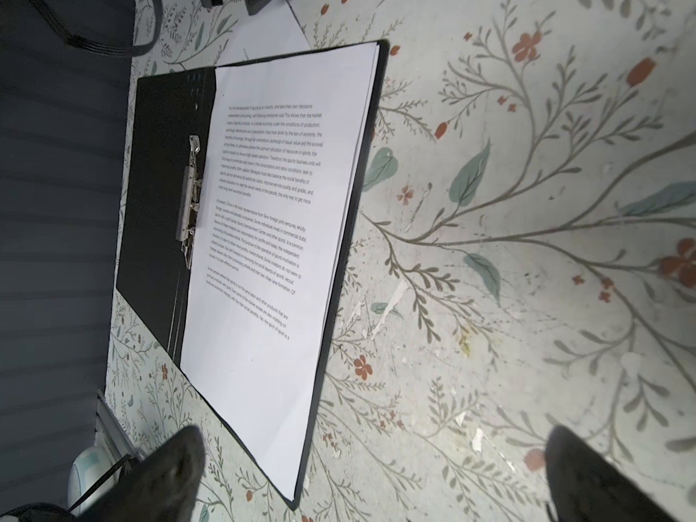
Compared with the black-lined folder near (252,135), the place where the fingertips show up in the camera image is lower.
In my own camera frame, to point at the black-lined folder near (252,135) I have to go up.
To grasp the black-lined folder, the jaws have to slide left.
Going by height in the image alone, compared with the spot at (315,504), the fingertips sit higher.
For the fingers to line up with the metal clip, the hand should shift 179mm left.
